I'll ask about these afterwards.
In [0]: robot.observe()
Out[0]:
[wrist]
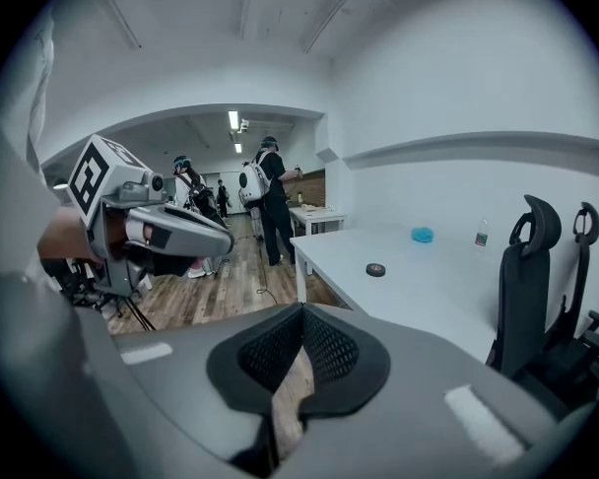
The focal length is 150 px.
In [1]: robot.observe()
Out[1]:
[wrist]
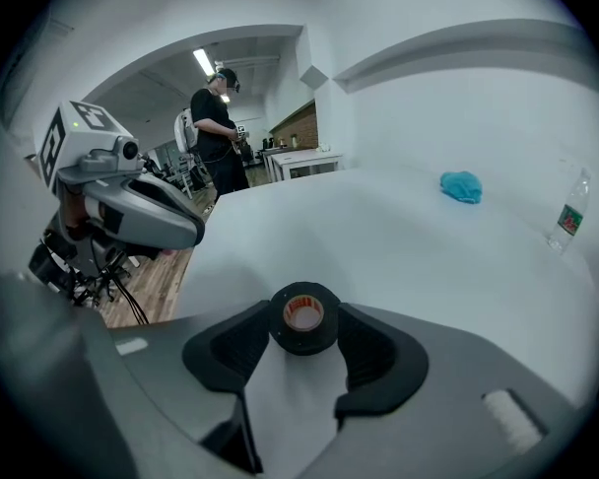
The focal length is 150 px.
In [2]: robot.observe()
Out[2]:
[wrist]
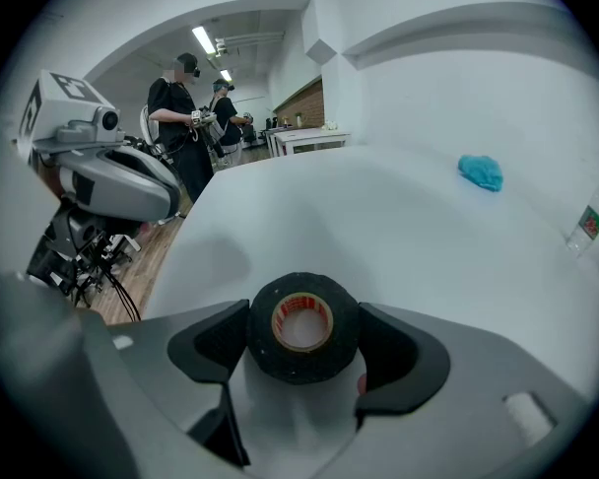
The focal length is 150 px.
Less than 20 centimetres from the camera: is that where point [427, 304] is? yes
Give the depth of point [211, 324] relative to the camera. Around 7.2 centimetres.
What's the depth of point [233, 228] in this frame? Depth: 20.9 centimetres.
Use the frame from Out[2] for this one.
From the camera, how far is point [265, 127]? Approximately 433.7 centimetres.
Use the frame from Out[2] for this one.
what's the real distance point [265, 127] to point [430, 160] That's roughly 558.0 centimetres.
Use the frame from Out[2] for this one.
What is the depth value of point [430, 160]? I'd estimate 37.2 centimetres.
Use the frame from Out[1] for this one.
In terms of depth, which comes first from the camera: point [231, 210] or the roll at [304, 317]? The roll at [304, 317] is closer to the camera.
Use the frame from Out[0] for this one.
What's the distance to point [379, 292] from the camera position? Around 41.0 centimetres.
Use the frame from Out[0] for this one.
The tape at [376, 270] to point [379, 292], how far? Estimated: 10.5 centimetres.
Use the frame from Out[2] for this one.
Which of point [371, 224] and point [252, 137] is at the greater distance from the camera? Point [252, 137], I'd say.
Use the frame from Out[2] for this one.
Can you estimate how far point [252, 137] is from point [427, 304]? Best guess: 555.3 centimetres.
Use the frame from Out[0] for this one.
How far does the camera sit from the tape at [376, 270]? I'd say 49.6 centimetres.
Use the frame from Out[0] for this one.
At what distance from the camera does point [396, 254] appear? It's about 63.2 centimetres away.
